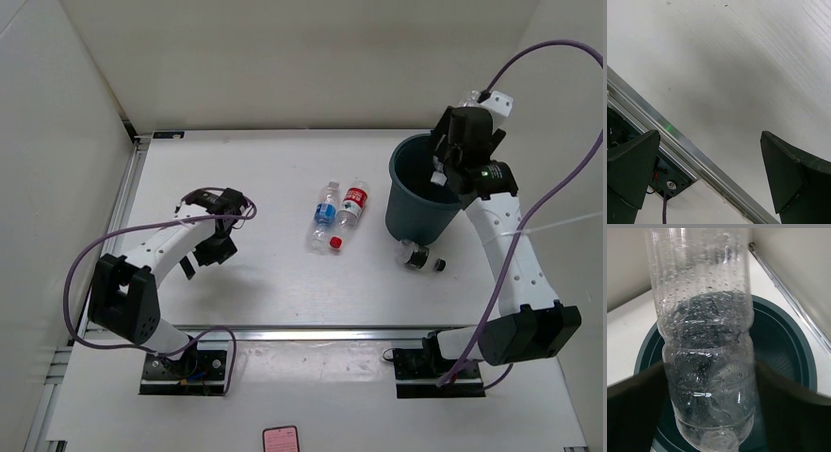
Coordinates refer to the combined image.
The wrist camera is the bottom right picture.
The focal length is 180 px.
Verify: the spot at pixel (811,358) has smaller depth from the camera than the spot at pixel (692,372).
Answer: No.
Estimate the distance between the camera and the bin at (794,349). (Unit: m) Round it. Leave out the unit.
Answer: 0.23
At what distance from the camera does the spot at pixel (812,243) appear, in m? Round it. Leave out the unit.
Answer: 0.37
How far do you reckon the spot at pixel (636,409) is from the spot at pixel (821,391), in m? Round it. Leave out the unit.
Answer: 0.44
Quick one: depth of the spot at pixel (821,391), in m? Round it. Leave out the unit.
Answer: 0.42
Let me know the depth of the spot at pixel (636,409). (Unit: m) Round it. Leave out the unit.
Answer: 0.09
